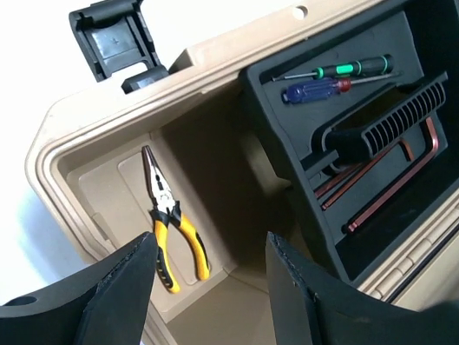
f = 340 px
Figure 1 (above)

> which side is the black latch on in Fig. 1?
left
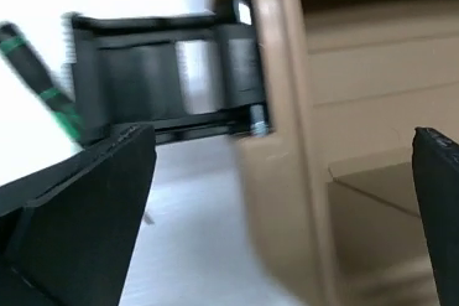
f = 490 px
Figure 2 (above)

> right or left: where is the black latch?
left
